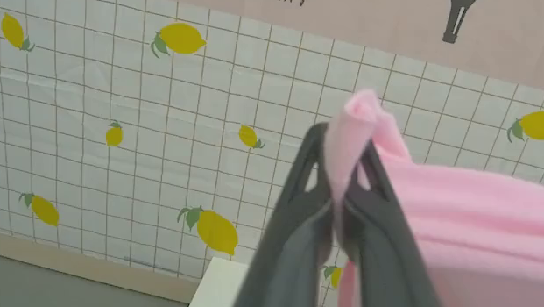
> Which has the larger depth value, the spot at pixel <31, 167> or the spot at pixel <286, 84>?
spot at pixel <31, 167>
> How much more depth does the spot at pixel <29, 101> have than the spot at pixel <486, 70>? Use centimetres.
15.9
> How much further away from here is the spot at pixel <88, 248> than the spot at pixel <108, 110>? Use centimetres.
15.7
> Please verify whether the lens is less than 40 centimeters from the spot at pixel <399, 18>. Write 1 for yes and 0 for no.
0
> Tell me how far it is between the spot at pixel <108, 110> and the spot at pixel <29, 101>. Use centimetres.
14.2
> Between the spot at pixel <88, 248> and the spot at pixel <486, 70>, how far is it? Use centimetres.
80.9
